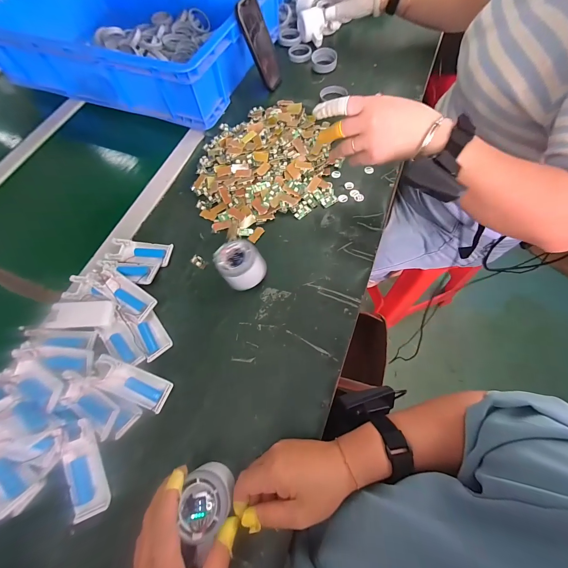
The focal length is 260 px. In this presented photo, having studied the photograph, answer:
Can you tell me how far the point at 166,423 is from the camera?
1.126 feet

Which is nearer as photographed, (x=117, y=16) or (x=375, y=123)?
(x=375, y=123)

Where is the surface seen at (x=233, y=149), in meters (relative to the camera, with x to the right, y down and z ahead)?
(-0.095, -0.254, 0.493)

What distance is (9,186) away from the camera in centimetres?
54.4

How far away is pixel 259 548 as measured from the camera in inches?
11.24

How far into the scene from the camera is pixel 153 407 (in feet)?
1.123

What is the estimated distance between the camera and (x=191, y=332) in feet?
1.281

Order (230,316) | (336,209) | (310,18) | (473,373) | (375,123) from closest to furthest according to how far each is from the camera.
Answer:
(375,123)
(230,316)
(336,209)
(310,18)
(473,373)

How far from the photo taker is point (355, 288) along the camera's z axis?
39.0 centimetres

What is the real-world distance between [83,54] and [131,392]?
2.074 feet

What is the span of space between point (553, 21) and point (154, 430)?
718mm

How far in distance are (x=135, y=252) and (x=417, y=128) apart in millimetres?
448

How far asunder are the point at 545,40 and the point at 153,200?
61.1 cm

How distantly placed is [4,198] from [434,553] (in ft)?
2.799

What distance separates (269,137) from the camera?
0.493 m

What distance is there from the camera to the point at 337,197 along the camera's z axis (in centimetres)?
46.6

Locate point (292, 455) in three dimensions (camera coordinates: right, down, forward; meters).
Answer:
(0.008, 0.177, 0.270)

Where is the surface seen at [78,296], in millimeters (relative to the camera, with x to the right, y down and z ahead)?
(-319, 20, 405)

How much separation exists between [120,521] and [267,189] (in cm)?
49.9

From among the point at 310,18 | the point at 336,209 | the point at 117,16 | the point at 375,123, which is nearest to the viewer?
the point at 375,123

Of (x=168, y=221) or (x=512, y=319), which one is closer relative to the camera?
(x=168, y=221)

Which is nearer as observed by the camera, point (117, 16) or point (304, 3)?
point (304, 3)

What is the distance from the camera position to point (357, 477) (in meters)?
0.262
